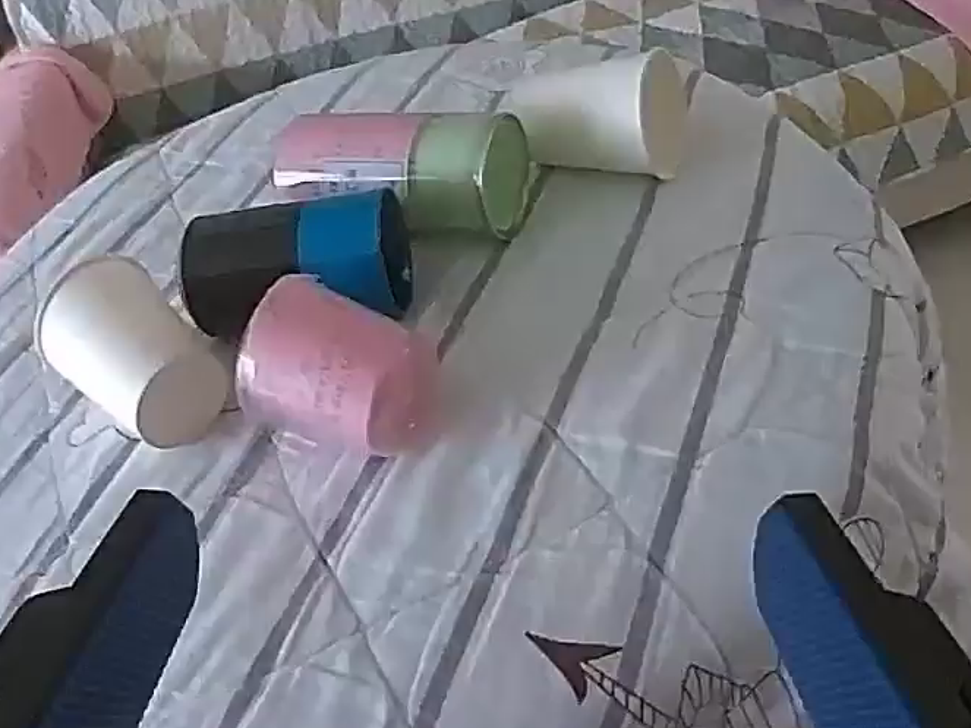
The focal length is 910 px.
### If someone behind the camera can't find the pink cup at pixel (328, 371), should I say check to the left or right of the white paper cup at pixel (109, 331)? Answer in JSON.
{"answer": "right"}

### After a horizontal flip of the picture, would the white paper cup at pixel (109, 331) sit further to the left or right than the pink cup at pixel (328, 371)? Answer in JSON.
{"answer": "right"}

